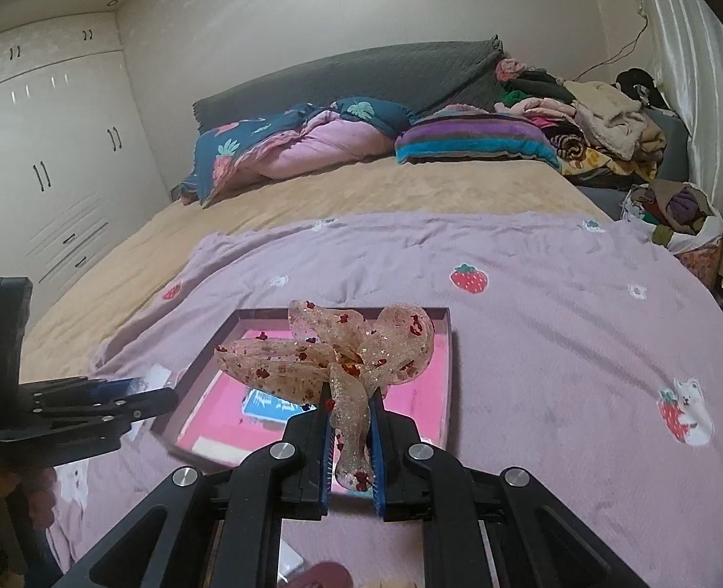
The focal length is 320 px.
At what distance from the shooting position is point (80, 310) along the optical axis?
28.03 inches

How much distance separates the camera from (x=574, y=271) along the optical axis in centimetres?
41.0

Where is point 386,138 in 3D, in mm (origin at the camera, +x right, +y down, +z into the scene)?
(106, -644, 1189)

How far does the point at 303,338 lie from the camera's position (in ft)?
0.505

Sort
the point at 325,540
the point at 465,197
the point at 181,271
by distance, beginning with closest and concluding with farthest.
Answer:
the point at 325,540 → the point at 181,271 → the point at 465,197

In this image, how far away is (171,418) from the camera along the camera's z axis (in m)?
0.299

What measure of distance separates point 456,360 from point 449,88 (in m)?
1.864

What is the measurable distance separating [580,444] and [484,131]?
1081 mm

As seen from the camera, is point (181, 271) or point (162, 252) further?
point (162, 252)

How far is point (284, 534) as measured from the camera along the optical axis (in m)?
0.202

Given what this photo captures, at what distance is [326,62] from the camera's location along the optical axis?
1659 millimetres

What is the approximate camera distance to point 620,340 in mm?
281

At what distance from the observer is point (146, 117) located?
2019mm

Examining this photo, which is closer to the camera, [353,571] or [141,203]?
[353,571]

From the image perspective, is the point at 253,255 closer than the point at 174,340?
No

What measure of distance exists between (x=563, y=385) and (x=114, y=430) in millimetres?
374

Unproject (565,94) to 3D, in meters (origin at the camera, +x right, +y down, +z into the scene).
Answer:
(1.107, -1.091, 1.173)

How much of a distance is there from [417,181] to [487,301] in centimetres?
60.9

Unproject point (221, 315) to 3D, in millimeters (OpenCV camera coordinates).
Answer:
(-228, 34, 478)

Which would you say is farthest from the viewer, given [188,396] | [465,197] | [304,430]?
[465,197]

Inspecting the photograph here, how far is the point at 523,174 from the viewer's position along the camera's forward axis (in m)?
0.836

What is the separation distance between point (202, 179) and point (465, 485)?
1514 mm

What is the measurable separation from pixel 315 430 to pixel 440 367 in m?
0.265
